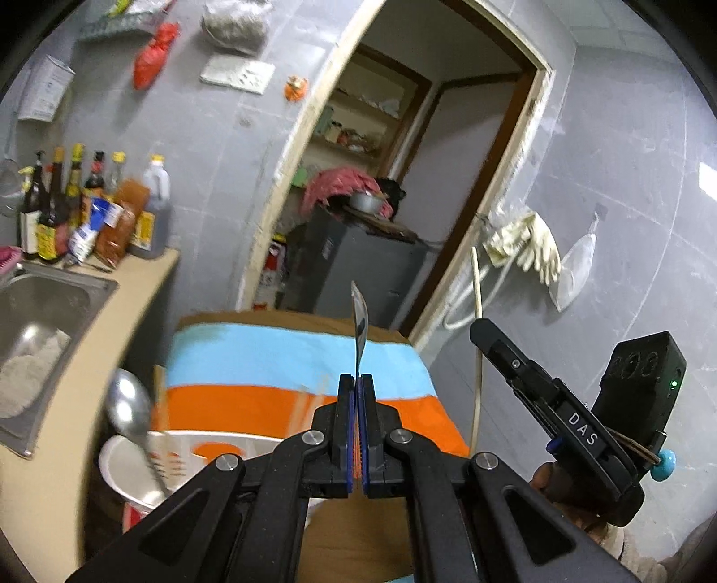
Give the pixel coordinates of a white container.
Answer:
(134, 466)

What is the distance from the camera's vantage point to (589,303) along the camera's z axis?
612 millimetres

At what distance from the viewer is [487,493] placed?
0.05 meters

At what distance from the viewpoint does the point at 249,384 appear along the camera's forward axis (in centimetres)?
37.5

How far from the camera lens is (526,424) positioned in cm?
73.2

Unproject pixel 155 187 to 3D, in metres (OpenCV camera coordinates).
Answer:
(-0.461, -0.291, 0.466)

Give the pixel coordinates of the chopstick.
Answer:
(478, 287)

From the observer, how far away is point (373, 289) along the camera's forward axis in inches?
54.08

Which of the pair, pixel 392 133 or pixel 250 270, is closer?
pixel 250 270

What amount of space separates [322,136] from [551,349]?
6.097ft

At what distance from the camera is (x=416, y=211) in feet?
5.20

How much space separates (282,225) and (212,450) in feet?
6.16

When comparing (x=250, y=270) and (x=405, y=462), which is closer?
(x=405, y=462)

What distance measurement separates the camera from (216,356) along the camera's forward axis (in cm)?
39.1

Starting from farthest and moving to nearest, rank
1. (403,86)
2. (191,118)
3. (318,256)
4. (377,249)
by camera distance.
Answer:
(403,86) → (318,256) → (377,249) → (191,118)

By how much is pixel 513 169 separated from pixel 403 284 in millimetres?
813

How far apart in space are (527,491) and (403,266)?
136.6cm

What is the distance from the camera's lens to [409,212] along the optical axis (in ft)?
5.44

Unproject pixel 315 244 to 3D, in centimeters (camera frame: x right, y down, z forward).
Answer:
(-20.6, -35.9, 141.8)
